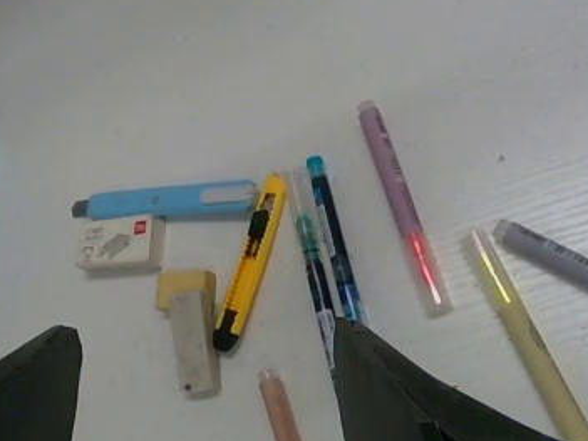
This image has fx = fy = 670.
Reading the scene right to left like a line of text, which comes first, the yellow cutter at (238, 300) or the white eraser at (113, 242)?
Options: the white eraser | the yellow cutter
the yellow cutter
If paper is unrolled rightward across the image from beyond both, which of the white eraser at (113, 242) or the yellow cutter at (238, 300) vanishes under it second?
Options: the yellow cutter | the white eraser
the yellow cutter
